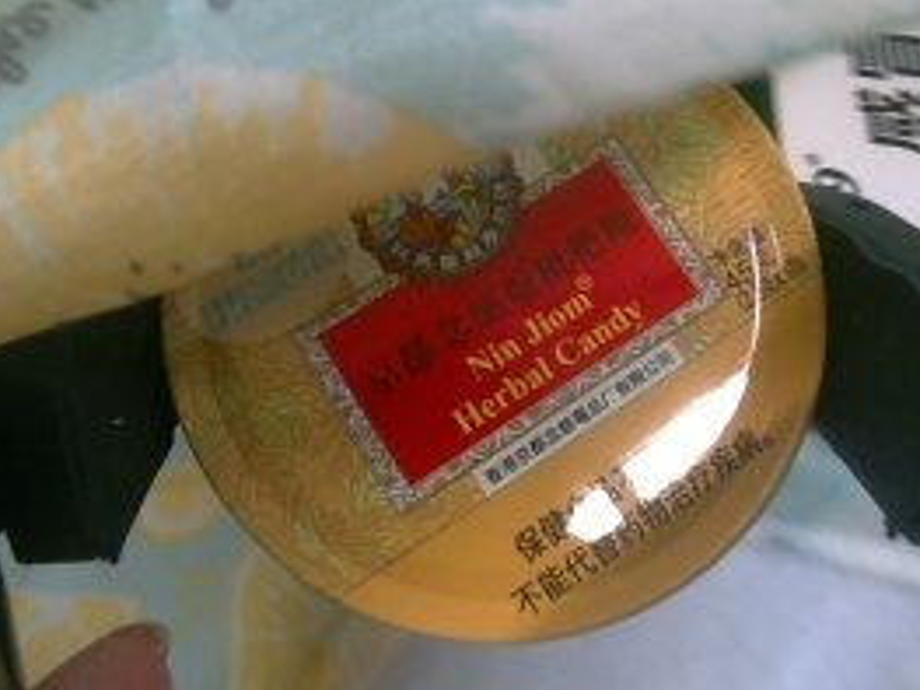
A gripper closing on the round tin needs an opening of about 6.1 centimetres.
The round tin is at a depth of 7.1 centimetres.
